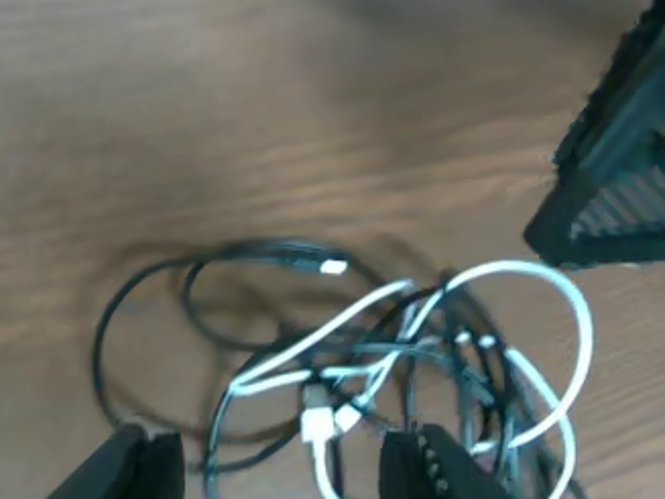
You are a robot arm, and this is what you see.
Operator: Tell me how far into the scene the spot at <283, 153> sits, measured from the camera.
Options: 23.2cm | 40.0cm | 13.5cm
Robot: 40.0cm
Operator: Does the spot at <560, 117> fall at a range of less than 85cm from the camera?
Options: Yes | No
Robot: Yes
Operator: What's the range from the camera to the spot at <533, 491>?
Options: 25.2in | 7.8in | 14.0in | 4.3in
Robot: 14.0in
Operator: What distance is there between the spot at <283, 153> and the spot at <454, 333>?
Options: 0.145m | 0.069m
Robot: 0.145m
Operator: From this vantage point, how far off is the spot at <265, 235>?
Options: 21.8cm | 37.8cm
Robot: 37.8cm
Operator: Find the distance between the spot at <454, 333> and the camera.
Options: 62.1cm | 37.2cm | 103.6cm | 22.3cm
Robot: 37.2cm
